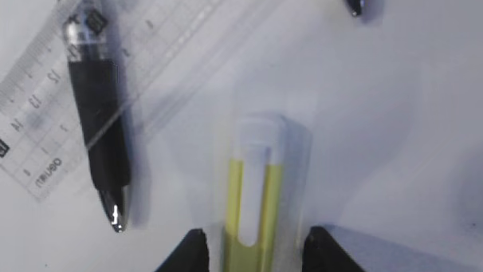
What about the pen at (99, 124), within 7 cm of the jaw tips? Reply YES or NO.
YES
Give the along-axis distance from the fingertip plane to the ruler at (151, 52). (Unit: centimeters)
I'd say 1.2 cm.
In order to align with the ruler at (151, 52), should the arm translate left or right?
I'd say left.
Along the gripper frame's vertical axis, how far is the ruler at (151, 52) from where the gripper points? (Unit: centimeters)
It's 5.5 cm up in the gripper's frame.
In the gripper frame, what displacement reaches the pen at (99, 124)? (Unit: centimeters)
Move 4.4 cm left, 3.4 cm up and 0.9 cm forward.
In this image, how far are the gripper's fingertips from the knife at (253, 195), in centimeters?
About 1.8 cm.
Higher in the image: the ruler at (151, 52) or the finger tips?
In the image, the ruler at (151, 52) appears higher than the finger tips.
